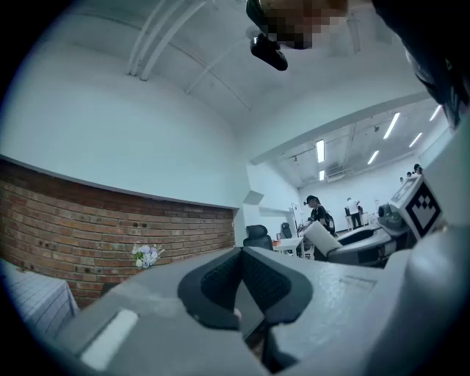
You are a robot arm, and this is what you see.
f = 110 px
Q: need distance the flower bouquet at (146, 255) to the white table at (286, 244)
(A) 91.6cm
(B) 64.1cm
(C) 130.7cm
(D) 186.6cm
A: (D) 186.6cm
